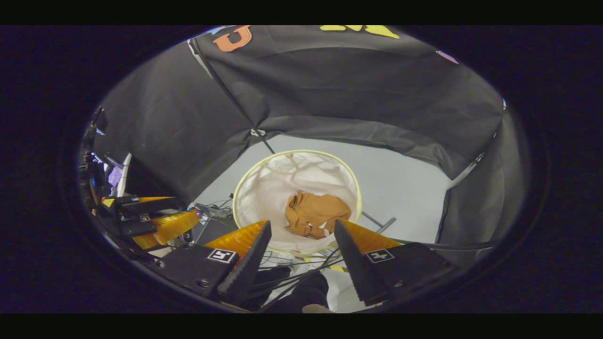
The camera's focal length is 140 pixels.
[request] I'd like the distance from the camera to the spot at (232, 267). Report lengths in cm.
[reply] I'd say 6.2 centimetres.
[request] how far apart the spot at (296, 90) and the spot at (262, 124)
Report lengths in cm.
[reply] Best guess: 40.1 centimetres.
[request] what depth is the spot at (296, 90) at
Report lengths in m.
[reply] Its depth is about 0.641 metres.
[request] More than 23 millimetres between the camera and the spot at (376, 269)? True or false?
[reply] true
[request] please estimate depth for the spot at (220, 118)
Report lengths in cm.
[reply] About 77.4 centimetres from the camera.
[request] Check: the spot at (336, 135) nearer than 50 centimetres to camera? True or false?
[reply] false
